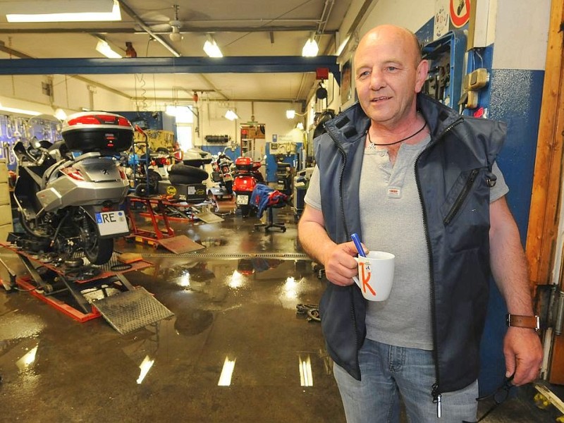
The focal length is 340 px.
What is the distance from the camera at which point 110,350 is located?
8.18 ft

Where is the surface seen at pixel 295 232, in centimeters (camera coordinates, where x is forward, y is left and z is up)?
(636, -26, -39)

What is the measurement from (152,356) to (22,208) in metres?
2.51

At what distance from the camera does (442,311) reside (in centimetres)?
95

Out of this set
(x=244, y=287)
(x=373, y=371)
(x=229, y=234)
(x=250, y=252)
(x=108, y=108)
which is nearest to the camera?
(x=373, y=371)

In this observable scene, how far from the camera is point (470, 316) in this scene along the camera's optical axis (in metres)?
0.97

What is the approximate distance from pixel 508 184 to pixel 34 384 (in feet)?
9.82

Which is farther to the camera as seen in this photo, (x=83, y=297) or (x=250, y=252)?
(x=250, y=252)

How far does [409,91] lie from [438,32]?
1.69 meters

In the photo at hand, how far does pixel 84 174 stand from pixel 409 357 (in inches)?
114

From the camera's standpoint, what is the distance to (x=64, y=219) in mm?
3266

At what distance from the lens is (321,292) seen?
358cm

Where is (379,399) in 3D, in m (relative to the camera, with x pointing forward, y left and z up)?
(1.10, -0.31, -0.61)

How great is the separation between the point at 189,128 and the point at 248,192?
10.2m

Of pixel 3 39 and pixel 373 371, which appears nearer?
pixel 373 371

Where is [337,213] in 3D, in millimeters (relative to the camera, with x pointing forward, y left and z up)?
(1079, -175, -8)

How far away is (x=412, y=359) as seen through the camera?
1.03 metres

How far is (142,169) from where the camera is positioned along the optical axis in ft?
25.3

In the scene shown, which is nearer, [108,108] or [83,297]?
[83,297]

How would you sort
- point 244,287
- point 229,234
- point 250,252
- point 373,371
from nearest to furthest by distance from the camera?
point 373,371, point 244,287, point 250,252, point 229,234

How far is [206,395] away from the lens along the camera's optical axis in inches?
79.2

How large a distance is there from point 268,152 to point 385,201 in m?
14.0

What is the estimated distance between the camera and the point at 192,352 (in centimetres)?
246
